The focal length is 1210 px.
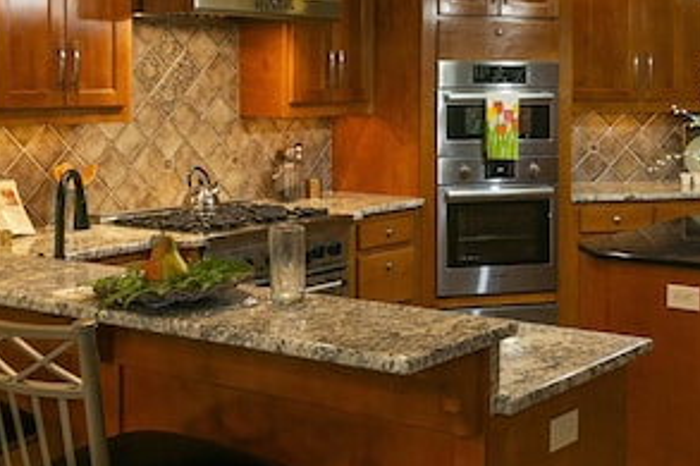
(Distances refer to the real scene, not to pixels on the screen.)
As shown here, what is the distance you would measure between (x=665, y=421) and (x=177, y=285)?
219 cm

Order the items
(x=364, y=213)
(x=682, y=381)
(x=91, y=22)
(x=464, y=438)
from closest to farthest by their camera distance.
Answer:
(x=464, y=438) → (x=682, y=381) → (x=91, y=22) → (x=364, y=213)

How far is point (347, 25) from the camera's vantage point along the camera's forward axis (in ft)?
20.1

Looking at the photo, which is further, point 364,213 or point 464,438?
point 364,213

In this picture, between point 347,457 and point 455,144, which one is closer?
point 347,457

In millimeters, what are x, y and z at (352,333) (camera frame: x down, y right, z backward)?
(194, 6, -2360)

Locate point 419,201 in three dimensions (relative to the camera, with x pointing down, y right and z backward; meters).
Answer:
(-0.16, 0.35, -6.13)

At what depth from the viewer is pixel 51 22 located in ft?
15.6

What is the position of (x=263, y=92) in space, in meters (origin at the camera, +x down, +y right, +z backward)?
(-0.67, -0.40, -5.85)

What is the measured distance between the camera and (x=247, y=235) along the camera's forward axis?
515cm

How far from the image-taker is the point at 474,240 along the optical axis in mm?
6281

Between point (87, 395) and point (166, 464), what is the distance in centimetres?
27

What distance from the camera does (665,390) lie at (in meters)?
4.13

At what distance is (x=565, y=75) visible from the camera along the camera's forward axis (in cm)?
636

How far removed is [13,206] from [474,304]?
2467 mm

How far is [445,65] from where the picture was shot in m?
6.16

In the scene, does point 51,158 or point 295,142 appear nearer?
point 51,158

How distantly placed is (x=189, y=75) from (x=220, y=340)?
342 centimetres

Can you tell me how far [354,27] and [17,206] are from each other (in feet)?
6.85

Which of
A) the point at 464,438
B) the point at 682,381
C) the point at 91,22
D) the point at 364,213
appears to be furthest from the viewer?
the point at 364,213

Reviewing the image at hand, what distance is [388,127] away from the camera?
626 cm

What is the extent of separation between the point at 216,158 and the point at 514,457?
3.72 m

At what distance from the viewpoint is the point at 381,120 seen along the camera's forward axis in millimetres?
6290
